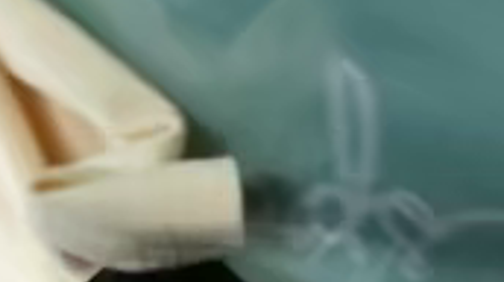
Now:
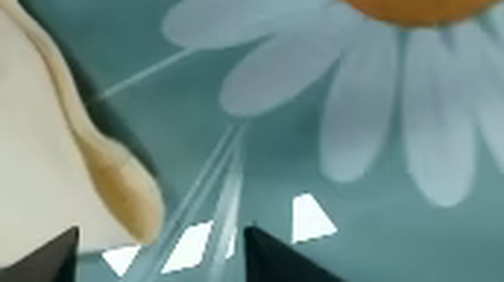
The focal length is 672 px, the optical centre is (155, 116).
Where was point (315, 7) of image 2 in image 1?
out of view
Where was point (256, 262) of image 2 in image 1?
on the gripper
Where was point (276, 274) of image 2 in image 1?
on the gripper
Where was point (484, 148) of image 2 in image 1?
out of view
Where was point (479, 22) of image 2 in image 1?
out of view
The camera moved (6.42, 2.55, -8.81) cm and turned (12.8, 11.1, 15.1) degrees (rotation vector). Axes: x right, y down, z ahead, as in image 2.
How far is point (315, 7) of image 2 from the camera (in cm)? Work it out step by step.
In image 1: out of view, so can't triangulate
Estimated depth ≈ 13.6 cm
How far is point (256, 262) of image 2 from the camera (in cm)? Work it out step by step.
In image 1: it moves with the camera, so can't triangulate
Estimated depth ≈ 17.9 cm
